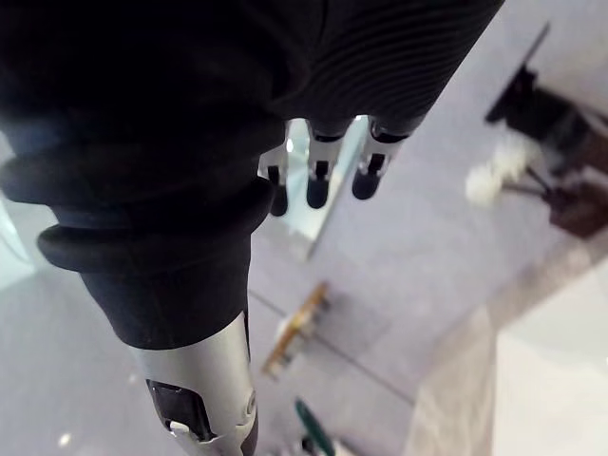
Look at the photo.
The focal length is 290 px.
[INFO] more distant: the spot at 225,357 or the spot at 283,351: spot at 283,351
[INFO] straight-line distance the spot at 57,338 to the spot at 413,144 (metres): 1.286
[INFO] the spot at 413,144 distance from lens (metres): 0.404
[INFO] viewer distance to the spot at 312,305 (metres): 0.638
